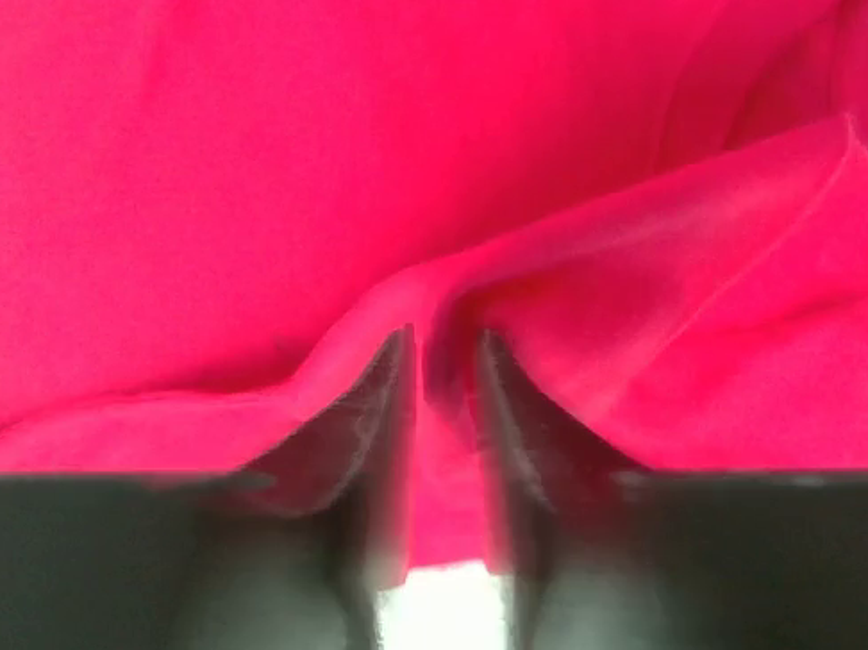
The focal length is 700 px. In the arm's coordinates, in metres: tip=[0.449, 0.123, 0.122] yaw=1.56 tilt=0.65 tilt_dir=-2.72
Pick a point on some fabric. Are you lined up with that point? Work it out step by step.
Fabric: pixel (575, 88)
Where the gripper would land if lowered straight down: (486, 295)
Error right in the picture ≈ 0.011 m
Error up in the picture ≈ 0.049 m
Picture right, in the arm's axes = (cos(yaw), sin(yaw)) = (cos(1.56), sin(1.56)) = (0.011, 1.000)
Picture up, in the arm's axes = (-sin(yaw), cos(yaw)) = (-1.000, 0.011)
Move = error right × picture right + error up × picture up = 0.011 × (0.011, 1.000) + 0.049 × (-1.000, 0.011) = (-0.049, 0.012) m
Target = tip + move = (0.449, 0.123) + (-0.049, 0.012) = (0.400, 0.135) m
Distance to move = √((-0.049)² + 0.012²) = 0.050 m
Lined up (within 0.02 m)? 0.050 ≥ 0.02, so no
